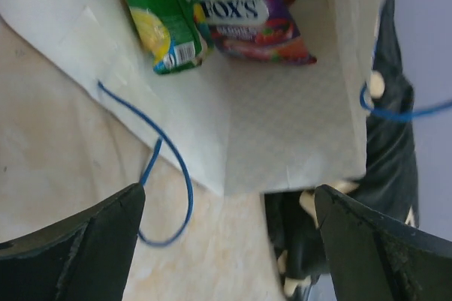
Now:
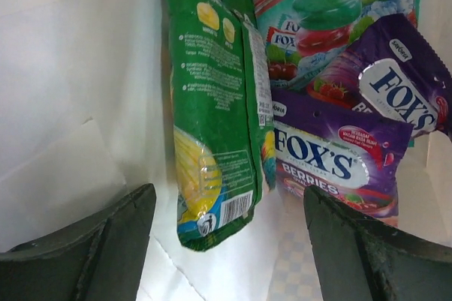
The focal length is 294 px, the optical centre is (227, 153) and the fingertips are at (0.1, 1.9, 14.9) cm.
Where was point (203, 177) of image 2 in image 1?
[157, 32]
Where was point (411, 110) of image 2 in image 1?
out of view
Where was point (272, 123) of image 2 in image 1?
out of view
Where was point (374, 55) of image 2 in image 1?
out of view
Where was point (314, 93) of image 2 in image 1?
out of view
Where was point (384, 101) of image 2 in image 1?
out of view
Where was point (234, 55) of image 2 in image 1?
out of view
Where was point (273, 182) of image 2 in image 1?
[211, 43]
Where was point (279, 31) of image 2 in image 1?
out of view
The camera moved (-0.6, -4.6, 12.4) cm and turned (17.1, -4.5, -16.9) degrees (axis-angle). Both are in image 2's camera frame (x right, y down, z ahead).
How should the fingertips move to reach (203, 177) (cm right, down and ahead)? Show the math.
In image 1: (157, 32)
Lens distortion: small
With the camera's turn undone = (157, 32) rotated by (-17.1, 4.5, 16.9) degrees = (208, 115)
Shift in y = 115 - 177 = -62 px
Pixels from centre = 115 - 153 = -38 px
Depth = (focal length * move down - pixels from centre * move ahead) / shift = (294 * (-4.6) - (-38) * 12.4) / (-62) = (-1352.4 - (-471.2)) / (-62) = -881.2 / (-62) = 14.2 cm
Right of the camera = (x - centre x) * depth / focal length = (203 - 227) * 14.2 / 294 = -1.2 cm
Down from the camera = (y - centre y) * depth / focal length = (177 - 153) * 14.2 / 294 = 1.2 cm
From the fingertips = (right, down, depth) - fingertips = (-1.2, 1.2, 14.2) - (0.1, 1.9, 14.9) = (-1.3, -0.7, -0.7) cm
Between the fingers? maybe
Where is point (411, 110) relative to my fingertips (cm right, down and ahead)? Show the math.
In image 1: out of view, so can't triangulate
Depth ≈ 24.8 cm
Right of the camera ≈ 15.7 cm
Down from the camera ≈ -3.7 cm
From the fingertips = (right, down, depth) - fingertips = (15.7, -3.7, 24.8) - (0.1, 1.9, 14.9) = (15.6, -5.6, 9.9) cm
Between the fingers? no
